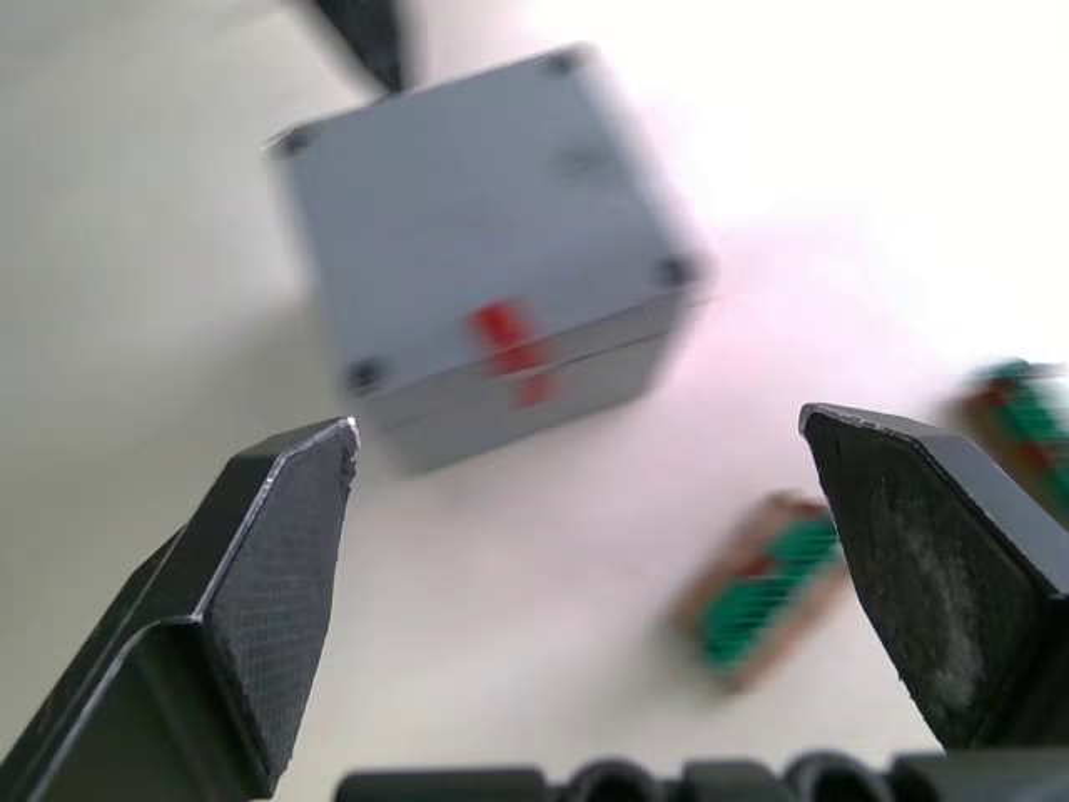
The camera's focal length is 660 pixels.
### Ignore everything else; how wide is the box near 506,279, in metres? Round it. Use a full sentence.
The span of the box near 506,279 from edge to edge is 0.07 m.

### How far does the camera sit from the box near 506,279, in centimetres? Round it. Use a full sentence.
From the lens, the box near 506,279 is about 13 cm away.

